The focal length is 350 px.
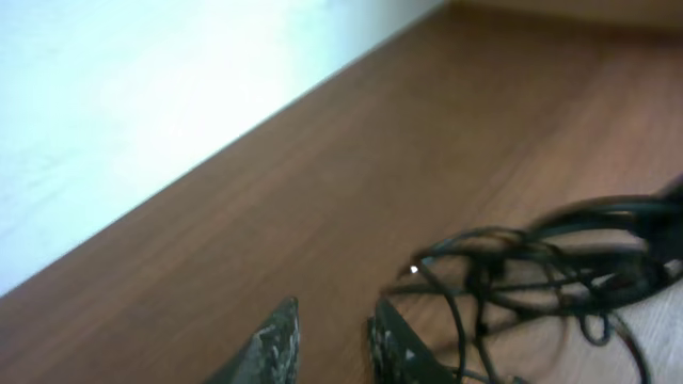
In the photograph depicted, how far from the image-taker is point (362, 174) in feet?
1.678

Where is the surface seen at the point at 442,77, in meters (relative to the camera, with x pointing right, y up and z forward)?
(0.195, 0.225, 0.672)

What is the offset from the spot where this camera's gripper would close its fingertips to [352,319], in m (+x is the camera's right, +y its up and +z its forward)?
(0.012, -0.099, 0.268)

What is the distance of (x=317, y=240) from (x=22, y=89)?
36.7 centimetres

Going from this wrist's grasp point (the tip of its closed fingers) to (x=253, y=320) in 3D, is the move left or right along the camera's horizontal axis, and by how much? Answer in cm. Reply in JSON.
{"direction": "left", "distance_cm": 9.6}

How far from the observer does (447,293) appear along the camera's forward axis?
36.9 cm

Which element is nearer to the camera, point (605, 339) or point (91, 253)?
point (605, 339)

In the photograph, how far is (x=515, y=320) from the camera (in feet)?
1.118

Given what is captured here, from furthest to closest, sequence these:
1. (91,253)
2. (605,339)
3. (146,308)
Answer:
(91,253)
(146,308)
(605,339)

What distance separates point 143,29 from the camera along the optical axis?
17.11 inches

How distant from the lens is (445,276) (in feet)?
1.255

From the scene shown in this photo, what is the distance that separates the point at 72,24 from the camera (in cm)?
38.2

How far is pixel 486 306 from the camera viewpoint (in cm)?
35.5

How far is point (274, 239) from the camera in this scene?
449 millimetres

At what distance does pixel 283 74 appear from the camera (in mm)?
630

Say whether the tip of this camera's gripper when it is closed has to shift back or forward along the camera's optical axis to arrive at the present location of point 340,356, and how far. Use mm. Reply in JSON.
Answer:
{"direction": "forward", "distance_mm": 243}

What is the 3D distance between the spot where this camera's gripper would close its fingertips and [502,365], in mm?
293

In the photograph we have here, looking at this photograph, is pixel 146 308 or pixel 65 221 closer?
pixel 146 308

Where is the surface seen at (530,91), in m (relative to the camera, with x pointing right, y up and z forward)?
(0.332, 0.179, 0.605)

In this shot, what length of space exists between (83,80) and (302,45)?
353 mm

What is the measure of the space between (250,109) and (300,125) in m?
0.092

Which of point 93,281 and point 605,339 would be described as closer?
point 605,339

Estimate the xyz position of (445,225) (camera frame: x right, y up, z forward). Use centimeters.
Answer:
(12.8, -4.1, 43.0)

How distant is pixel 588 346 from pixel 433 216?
0.202m

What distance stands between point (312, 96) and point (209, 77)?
0.210 m

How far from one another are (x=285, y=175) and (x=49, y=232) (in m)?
0.319

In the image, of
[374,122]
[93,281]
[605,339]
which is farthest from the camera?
[374,122]
